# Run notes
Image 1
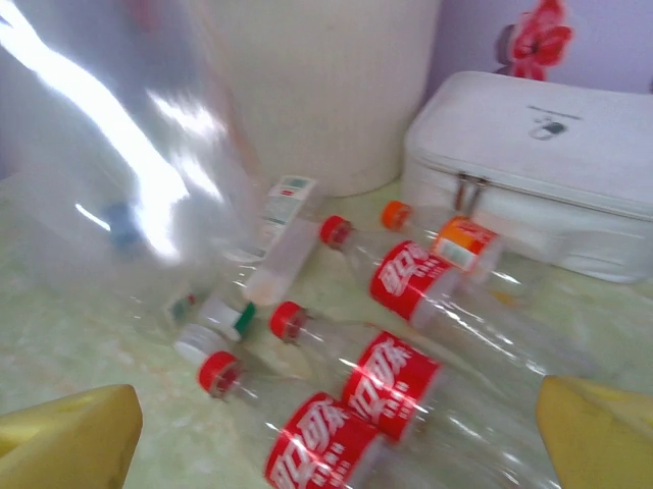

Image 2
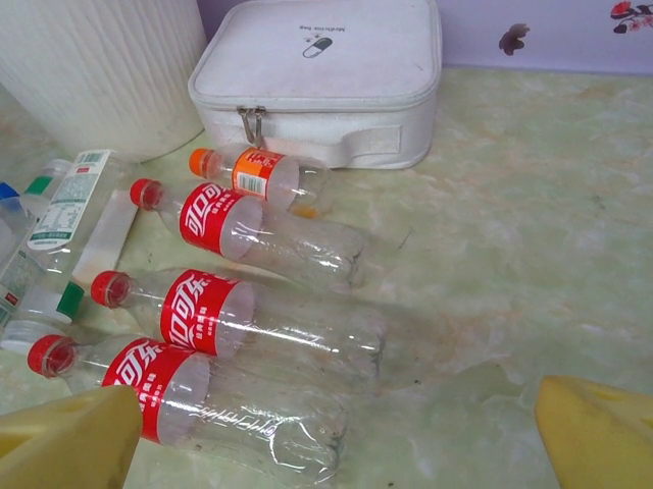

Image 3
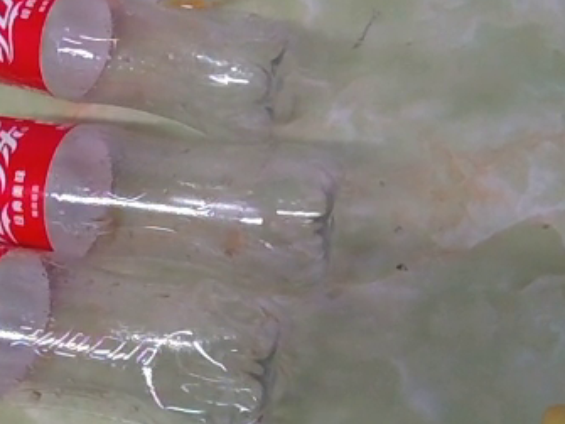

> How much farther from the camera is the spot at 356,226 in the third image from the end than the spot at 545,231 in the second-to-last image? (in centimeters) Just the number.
7.7
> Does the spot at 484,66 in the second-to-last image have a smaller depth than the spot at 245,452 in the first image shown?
nope
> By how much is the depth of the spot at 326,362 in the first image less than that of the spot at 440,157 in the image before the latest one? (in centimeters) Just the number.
16.2
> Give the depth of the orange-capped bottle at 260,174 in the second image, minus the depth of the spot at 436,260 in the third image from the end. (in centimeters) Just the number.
4.8
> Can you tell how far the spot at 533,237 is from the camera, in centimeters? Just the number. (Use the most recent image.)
29.0
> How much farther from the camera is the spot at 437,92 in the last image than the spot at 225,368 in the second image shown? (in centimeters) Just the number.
4.8
